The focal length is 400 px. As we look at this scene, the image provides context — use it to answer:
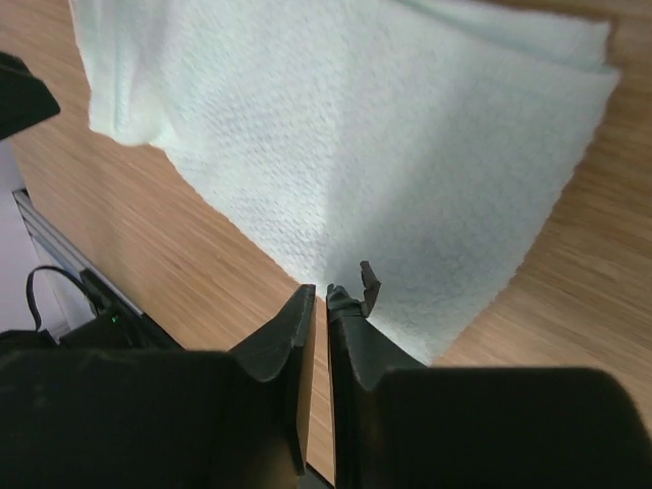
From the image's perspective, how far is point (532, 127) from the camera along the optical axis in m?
0.109

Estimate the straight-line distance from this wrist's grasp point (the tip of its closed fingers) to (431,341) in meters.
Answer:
0.047

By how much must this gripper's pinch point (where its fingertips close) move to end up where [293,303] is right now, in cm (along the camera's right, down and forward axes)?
(-0.7, 0.0, -3.0)

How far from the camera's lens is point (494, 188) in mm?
120

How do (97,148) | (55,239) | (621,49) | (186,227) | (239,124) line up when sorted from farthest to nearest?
(55,239)
(97,148)
(186,227)
(239,124)
(621,49)

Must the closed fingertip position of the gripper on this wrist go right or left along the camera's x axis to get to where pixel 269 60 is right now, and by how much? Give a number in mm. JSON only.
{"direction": "left", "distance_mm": 19}

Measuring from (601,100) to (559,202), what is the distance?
3.0cm

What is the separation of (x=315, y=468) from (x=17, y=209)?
0.591m

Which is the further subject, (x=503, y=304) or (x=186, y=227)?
(x=186, y=227)

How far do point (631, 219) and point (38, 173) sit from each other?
1.822ft

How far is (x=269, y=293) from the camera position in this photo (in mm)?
246

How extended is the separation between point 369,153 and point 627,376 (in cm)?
11.1

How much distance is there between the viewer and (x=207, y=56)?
0.168 metres

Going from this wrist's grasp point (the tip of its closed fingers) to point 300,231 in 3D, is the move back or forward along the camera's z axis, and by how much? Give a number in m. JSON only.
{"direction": "forward", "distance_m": 0.022}

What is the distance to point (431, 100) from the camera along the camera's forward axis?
0.120m

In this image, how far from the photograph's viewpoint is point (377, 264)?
15.3cm

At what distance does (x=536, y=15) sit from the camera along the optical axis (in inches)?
3.93

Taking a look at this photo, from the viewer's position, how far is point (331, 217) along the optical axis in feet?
0.523

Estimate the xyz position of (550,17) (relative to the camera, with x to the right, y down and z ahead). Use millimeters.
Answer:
(56, -56, 98)

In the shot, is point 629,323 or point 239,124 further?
point 239,124

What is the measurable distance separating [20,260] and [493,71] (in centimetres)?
76.3

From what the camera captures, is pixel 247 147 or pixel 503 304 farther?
pixel 247 147

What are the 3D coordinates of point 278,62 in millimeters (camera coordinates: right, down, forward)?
(-18, -68, 149)

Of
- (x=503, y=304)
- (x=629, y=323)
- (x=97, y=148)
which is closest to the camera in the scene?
(x=629, y=323)

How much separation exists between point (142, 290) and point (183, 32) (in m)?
0.293

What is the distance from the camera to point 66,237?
50.6 centimetres

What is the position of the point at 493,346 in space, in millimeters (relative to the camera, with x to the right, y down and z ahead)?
(65, 40, 154)
